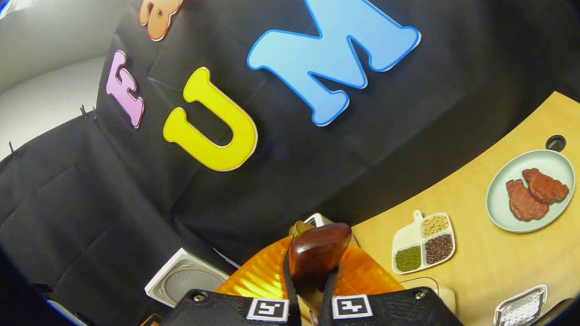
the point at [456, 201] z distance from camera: 40.6 cm
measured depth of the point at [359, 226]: 65.3 cm
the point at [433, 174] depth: 49.3 cm
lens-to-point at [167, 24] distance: 52.2 cm
